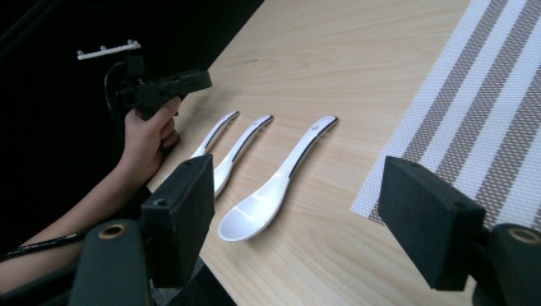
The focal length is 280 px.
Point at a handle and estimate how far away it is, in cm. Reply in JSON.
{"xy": [327, 121], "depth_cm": 23.3}
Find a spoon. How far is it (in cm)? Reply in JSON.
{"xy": [249, 218], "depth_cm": 21.3}
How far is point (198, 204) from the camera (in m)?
0.086
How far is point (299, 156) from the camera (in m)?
0.222
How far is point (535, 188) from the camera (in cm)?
12.4
